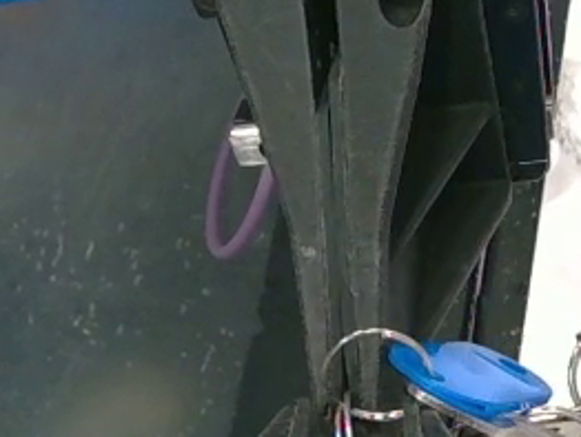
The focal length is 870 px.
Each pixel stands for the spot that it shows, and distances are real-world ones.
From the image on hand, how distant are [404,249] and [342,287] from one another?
0.063 feet

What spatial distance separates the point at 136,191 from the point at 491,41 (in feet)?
1.416

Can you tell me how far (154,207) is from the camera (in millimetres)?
574

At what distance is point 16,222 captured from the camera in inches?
24.73

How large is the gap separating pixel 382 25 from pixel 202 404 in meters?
0.375

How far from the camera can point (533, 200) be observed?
460mm

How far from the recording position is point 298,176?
15.7 centimetres

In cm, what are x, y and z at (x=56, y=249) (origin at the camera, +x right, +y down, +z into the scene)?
(-15.3, 2.2, 59.9)

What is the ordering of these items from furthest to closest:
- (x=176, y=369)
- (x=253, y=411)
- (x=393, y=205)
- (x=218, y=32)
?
1. (x=218, y=32)
2. (x=176, y=369)
3. (x=253, y=411)
4. (x=393, y=205)

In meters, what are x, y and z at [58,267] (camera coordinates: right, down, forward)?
(-0.150, 0.033, 0.592)

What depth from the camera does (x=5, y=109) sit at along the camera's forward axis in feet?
2.246

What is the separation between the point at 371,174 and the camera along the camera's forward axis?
153 mm

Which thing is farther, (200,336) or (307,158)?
(200,336)

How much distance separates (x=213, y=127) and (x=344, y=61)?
429 mm

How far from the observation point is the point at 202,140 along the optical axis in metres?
0.578

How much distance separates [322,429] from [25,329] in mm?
466

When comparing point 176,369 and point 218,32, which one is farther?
point 218,32

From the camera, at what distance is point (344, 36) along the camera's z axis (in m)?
0.154

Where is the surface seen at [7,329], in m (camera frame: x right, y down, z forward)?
(-0.184, 0.074, 0.589)

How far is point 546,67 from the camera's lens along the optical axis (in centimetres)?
18.8

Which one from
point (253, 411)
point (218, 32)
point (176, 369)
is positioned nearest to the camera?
point (253, 411)

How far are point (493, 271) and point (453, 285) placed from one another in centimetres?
27.9

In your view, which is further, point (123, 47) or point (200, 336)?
point (123, 47)
